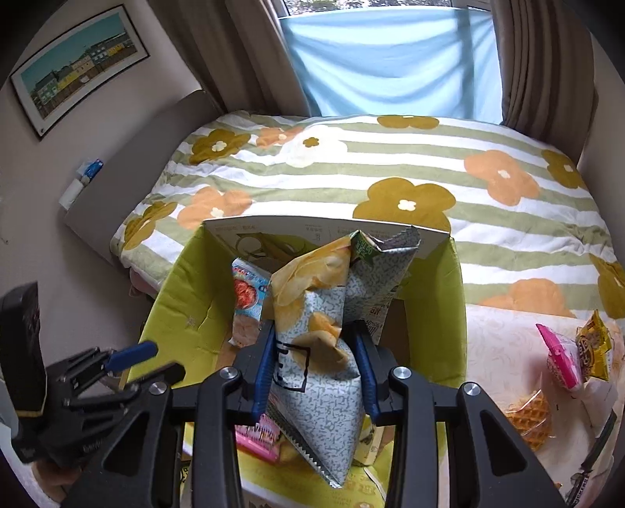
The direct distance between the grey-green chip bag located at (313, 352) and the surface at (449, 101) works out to 141.5 centimeters.
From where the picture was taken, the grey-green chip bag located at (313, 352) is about 9.8 centimeters away.
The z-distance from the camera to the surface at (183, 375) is 15.6 centimeters.
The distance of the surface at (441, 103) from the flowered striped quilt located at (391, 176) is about 77.5 centimeters.
